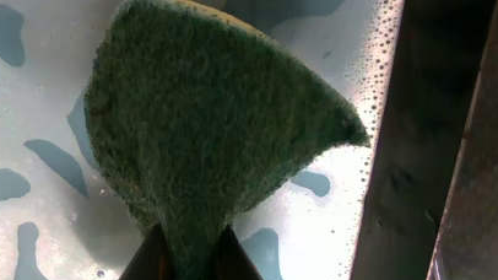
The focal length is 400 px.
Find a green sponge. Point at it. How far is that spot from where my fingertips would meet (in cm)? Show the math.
Where the fingertips would meet: at (187, 245), depth ≈ 9.5 cm
Green sponge: at (216, 116), depth ≈ 8.2 cm
Forward = object depth - fingertip depth = 8.2 - 9.5 = -1.3 cm
Right of the fingertips ≈ 0.6 cm
Down from the fingertips ≈ -3.1 cm
Total distance = √(forward² + right² + down²) = √((-1.3)² + 0.6² + (-3.1)²) = 3.4 cm
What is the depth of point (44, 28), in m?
0.126
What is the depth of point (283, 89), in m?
0.085
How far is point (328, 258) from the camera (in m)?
0.145
